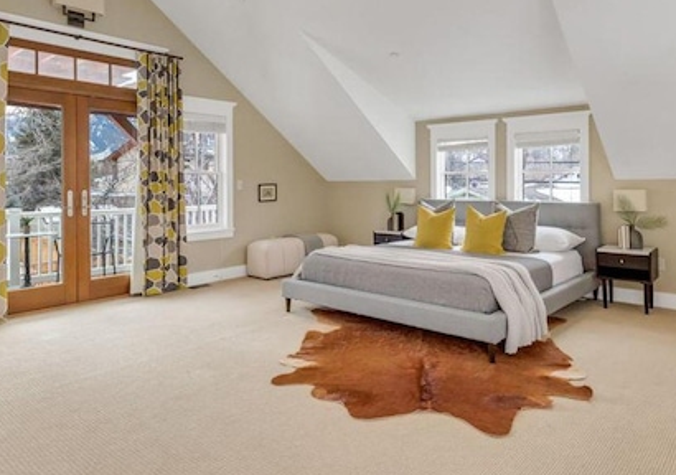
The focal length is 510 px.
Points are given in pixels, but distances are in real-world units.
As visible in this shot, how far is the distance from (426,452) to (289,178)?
17.8ft

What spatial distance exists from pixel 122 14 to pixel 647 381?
5.93 meters

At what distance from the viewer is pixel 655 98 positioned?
4024mm

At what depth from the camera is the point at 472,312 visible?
3562 mm

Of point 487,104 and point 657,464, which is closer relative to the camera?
point 657,464

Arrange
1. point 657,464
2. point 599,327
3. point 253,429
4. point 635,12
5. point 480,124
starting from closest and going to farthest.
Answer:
1. point 657,464
2. point 253,429
3. point 635,12
4. point 599,327
5. point 480,124

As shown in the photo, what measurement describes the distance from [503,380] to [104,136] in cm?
475

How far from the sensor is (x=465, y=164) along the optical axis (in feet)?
20.8

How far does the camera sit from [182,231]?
6.03m

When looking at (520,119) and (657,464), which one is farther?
(520,119)

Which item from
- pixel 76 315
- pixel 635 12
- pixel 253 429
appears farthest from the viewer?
pixel 76 315

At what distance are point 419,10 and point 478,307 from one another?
9.08ft

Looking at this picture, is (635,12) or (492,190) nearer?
(635,12)

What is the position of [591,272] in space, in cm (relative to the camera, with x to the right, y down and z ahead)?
(254, 35, 491)

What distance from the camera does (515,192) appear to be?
5808mm

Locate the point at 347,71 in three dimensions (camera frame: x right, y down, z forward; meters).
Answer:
(0.12, -1.93, 5.76)

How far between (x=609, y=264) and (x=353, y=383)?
2.93 metres

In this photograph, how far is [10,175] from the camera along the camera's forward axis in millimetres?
5052

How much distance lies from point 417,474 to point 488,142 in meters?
4.60

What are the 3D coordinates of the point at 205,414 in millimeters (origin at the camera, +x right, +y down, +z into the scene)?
(-697, 940, 2902)

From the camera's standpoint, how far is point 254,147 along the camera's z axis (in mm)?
6889

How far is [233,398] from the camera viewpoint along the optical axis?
3.09 meters

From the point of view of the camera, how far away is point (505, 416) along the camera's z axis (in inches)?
106
